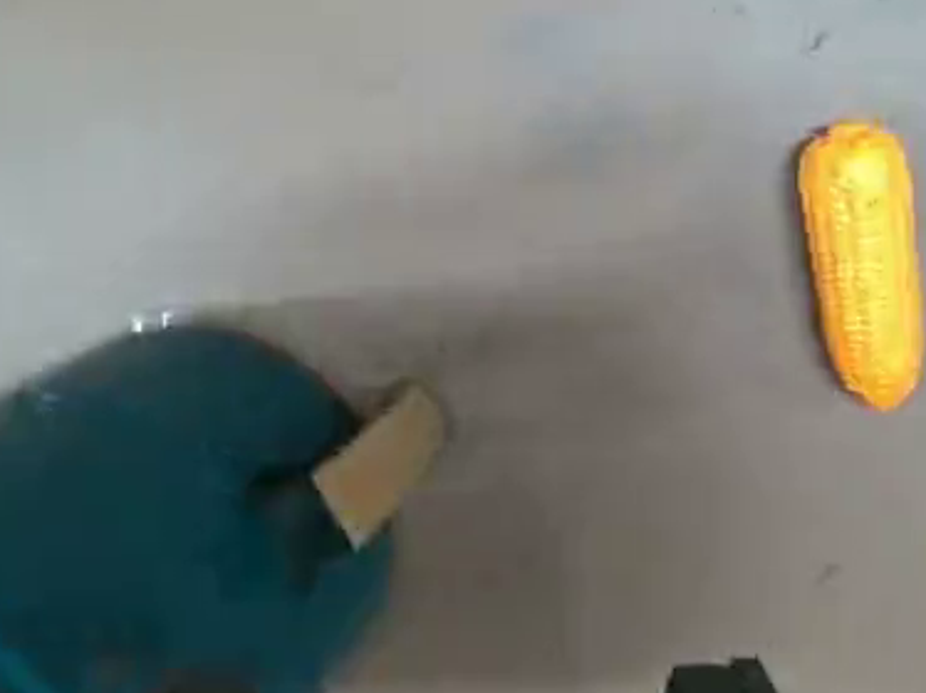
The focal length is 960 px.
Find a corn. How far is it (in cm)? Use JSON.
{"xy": [855, 186], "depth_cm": 40.6}
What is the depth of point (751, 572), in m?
0.512
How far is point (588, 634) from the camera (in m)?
0.539
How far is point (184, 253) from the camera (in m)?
0.507
